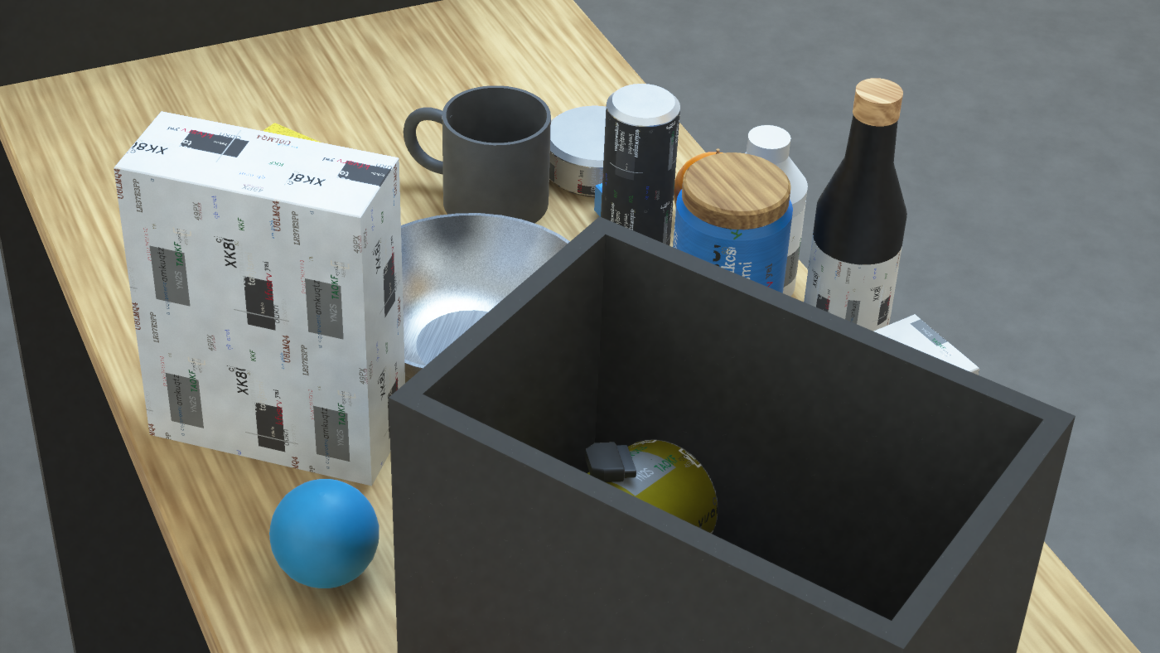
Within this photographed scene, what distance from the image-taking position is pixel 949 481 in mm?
1125

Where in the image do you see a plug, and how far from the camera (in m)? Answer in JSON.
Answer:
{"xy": [610, 461], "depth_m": 1.139}

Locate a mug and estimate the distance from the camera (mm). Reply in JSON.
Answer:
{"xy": [490, 166], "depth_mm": 1507}

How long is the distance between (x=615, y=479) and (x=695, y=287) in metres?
0.120

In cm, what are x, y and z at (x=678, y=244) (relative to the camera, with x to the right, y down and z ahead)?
(6.6, -5.5, 136.5)

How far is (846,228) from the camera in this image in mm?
1325

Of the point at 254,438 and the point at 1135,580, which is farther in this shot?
the point at 1135,580

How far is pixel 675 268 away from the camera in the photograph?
45.69 inches

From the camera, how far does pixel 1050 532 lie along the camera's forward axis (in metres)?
2.554

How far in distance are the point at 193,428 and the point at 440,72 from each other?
0.494 m

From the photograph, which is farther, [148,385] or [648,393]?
[148,385]

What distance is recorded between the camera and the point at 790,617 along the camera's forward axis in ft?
3.182

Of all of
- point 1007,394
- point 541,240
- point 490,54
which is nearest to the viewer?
point 1007,394

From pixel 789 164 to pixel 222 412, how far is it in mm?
432

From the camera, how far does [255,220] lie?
1213 millimetres

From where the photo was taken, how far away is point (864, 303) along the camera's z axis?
53.52 inches

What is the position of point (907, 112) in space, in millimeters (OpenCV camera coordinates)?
(533, -348, 3300)

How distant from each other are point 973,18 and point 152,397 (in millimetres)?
2480

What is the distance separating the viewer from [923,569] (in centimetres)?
117.3
